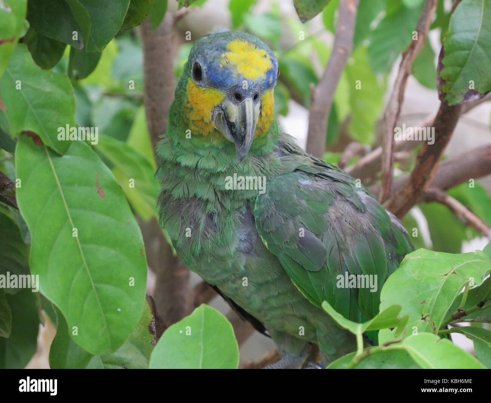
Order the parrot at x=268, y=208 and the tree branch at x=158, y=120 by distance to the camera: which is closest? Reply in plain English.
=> In the comparison between the parrot at x=268, y=208 and the tree branch at x=158, y=120, the closer to the camera is the parrot.
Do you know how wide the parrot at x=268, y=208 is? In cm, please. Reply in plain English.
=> A gripper closing on the parrot at x=268, y=208 needs an opening of about 11.4 centimeters.
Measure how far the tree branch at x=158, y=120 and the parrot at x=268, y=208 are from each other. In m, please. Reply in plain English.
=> The 3D distance between the tree branch at x=158, y=120 and the parrot at x=268, y=208 comes to 0.160 meters.
